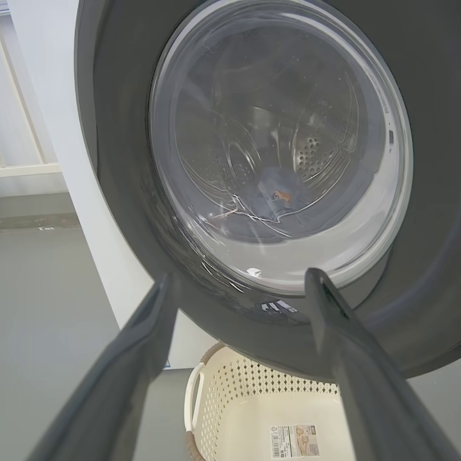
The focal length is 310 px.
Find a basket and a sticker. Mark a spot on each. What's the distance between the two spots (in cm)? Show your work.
Basket: pixel (265, 415), depth ≈ 53.7 cm
Sticker: pixel (293, 439), depth ≈ 49.8 cm
Offset across the image ≈ 4.7 cm
Depth offset = 53.7 - 49.8 = 3.9 cm
Straight-line distance = √(offset across the image² + depth offset²) = √(4.7² + 3.9²) = 6.1 cm
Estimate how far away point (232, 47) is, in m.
0.359
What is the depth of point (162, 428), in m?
0.530
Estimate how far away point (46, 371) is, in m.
0.643
